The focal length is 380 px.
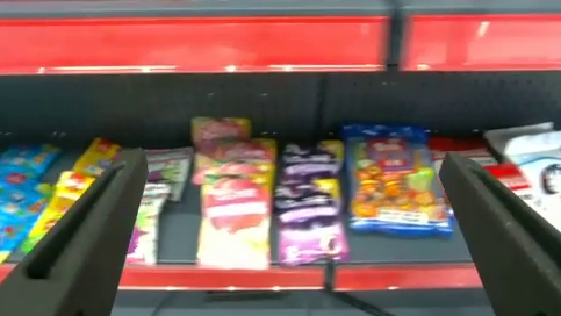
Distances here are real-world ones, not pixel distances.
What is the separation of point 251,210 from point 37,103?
0.458m

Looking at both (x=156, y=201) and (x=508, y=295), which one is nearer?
(x=508, y=295)

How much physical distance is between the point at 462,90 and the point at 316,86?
272 mm

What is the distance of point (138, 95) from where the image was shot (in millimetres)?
711

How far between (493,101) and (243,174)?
49.6 centimetres

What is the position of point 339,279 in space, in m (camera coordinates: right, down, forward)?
(0.093, 0.193, 0.600)

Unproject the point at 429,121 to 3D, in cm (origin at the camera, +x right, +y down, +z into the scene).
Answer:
(29.3, -7.0, 77.4)

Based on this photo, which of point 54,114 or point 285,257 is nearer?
point 285,257

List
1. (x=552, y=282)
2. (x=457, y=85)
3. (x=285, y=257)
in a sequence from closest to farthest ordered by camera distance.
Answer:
(x=552, y=282) → (x=285, y=257) → (x=457, y=85)

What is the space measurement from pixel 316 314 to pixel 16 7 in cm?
85.4

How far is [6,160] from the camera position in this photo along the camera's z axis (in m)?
0.699

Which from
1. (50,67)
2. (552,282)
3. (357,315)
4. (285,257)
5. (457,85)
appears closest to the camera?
(552,282)

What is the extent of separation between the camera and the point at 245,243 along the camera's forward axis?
0.606m

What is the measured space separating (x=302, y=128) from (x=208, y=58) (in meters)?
0.484

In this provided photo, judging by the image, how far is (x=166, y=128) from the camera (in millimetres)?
764

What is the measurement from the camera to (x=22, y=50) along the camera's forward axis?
0.964ft

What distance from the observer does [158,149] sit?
30.72 inches

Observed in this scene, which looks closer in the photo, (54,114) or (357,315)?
(54,114)

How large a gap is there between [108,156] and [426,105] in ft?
2.018

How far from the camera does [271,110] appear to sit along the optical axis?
29.24 inches

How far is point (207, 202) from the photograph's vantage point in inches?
24.97

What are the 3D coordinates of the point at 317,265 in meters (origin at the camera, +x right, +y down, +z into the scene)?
(0.058, 0.169, 0.590)

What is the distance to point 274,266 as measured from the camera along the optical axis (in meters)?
0.593
